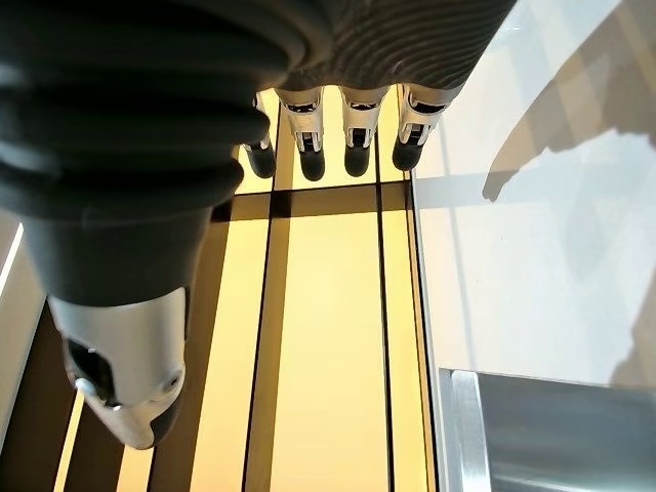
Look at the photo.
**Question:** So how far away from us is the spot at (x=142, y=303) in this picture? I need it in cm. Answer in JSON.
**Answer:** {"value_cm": 6.7}

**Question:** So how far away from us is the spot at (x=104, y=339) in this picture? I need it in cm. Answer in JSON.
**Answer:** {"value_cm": 6.8}

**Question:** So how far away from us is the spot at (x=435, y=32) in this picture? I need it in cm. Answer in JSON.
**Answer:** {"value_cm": 7.6}

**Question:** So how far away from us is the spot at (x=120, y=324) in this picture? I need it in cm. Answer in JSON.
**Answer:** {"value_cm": 6.7}

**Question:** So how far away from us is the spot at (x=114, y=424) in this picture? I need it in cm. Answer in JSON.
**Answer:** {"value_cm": 8.0}

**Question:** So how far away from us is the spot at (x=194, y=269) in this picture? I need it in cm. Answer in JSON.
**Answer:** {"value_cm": 7.4}

